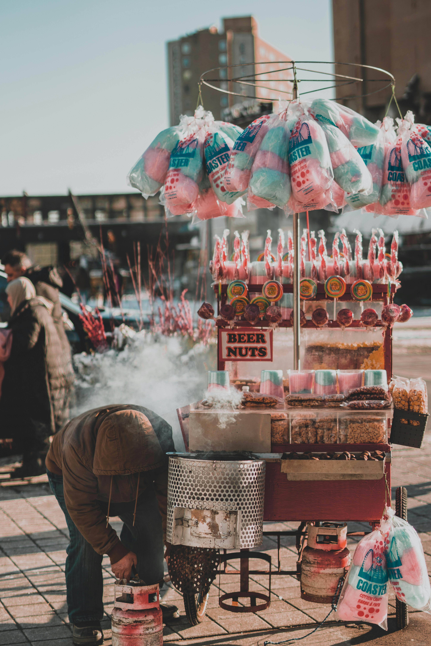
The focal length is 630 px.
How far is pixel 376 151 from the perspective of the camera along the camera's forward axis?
362 cm

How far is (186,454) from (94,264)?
25571 mm

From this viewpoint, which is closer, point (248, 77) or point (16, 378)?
point (248, 77)

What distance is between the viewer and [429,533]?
14.8 feet

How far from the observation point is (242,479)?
2830 mm

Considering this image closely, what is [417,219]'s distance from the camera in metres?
20.9

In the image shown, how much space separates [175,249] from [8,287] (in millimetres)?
20241

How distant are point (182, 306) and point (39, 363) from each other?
1520 millimetres

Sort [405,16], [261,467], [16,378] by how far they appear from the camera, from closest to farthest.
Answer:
[261,467], [16,378], [405,16]

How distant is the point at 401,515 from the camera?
327cm

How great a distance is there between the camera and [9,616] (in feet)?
11.4

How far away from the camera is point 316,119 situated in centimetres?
323

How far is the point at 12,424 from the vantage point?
623 cm

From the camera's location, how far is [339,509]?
3.09 m

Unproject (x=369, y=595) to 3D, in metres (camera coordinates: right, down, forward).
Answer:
(0.70, 1.24, 2.87)

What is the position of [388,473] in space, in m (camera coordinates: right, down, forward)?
(0.89, 0.77, 3.24)

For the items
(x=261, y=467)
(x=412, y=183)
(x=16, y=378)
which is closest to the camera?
(x=261, y=467)

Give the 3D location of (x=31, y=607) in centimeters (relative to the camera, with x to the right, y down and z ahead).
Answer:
(-104, 161, 359)

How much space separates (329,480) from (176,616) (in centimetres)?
120

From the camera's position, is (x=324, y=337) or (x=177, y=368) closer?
(x=324, y=337)

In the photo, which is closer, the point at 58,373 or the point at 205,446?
the point at 205,446

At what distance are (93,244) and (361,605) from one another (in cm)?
1492

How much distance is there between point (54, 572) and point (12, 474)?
2.33 m
